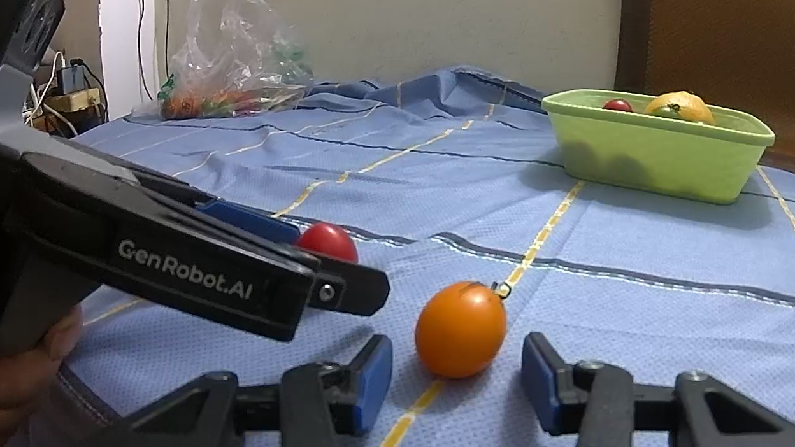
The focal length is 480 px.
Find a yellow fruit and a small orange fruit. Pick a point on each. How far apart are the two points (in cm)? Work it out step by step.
Yellow fruit: at (676, 104), depth ≈ 31.8 cm
Small orange fruit: at (460, 328), depth ≈ 14.6 cm
Difference in the image plane ≈ 20.6 cm
Depth difference = 31.8 - 14.6 = 17.2 cm
Total distance = √(difference in the image plane² + depth difference²) = √(20.6² + 17.2²) = 26.8 cm
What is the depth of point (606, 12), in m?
0.544
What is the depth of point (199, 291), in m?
0.108
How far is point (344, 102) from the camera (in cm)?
64.8
